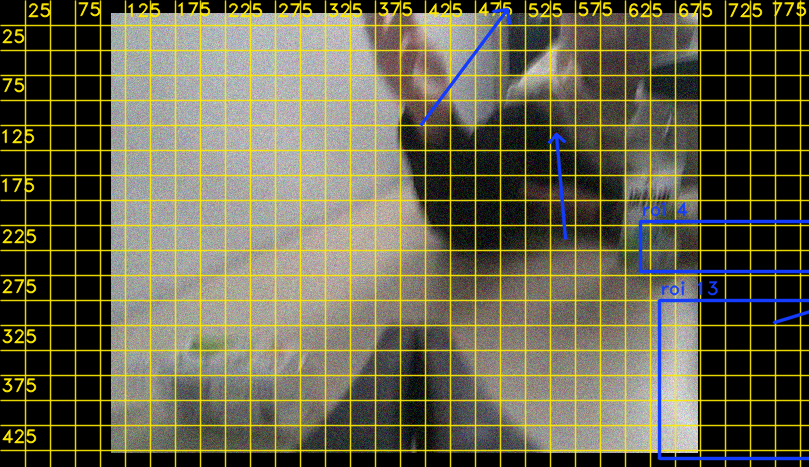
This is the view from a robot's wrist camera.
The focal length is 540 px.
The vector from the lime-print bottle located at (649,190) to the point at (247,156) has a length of 551 millimeters.
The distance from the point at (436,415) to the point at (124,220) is 681 millimeters.
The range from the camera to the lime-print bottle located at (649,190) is 611 millimeters.
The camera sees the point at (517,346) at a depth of 545 millimeters.
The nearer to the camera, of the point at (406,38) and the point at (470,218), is the point at (406,38).
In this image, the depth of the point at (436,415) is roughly 82 millimeters.
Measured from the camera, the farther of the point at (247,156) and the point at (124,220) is the point at (247,156).
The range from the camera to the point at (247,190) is 822 millimeters.
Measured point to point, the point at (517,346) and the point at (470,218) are 212 millimeters apart.
